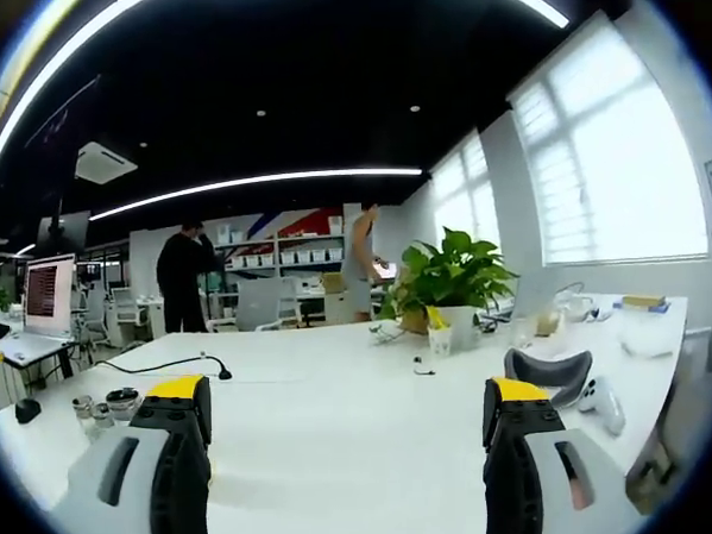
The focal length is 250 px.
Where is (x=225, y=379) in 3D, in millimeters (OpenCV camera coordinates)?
(-334, 291, 535)

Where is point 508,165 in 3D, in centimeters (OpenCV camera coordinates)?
(164.4, -108.6, 218.9)

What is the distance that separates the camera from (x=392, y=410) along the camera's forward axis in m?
0.393

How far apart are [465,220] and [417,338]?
289.7 centimetres

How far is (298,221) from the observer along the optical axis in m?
5.293

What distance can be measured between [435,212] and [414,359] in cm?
390.9

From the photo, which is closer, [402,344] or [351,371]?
[351,371]

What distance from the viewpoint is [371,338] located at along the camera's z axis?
3.018 ft

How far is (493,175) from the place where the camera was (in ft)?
8.109

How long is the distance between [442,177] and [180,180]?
417.5 cm

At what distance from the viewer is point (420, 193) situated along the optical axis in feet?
15.467

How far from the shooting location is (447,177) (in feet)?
11.798

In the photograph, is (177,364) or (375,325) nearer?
(177,364)

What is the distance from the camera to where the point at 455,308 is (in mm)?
671

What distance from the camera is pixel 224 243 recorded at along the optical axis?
4.985 m

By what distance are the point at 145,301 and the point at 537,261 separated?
490.8 centimetres

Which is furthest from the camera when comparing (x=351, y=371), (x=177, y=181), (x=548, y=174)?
(x=177, y=181)

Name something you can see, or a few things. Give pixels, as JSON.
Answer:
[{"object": "person", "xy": [184, 281]}]
